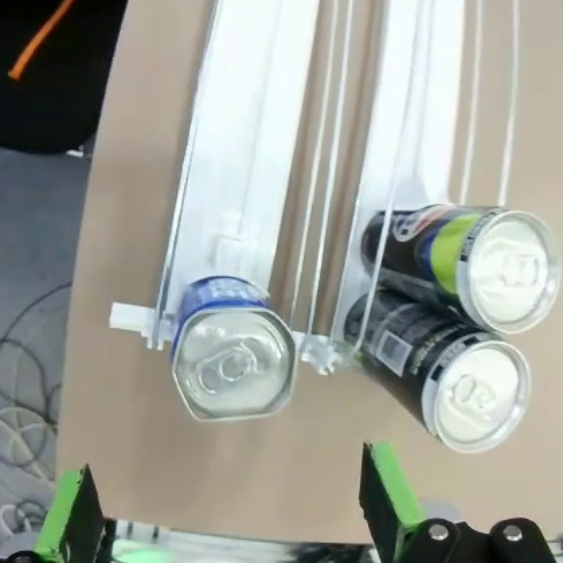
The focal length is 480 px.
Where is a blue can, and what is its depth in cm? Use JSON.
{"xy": [233, 354], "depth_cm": 18.6}
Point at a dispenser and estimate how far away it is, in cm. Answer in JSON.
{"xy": [246, 145], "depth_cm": 30.3}
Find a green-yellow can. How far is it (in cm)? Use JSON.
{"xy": [474, 260], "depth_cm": 18.4}
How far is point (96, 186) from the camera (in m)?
0.309
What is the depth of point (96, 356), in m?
0.335
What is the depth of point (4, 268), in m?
1.207
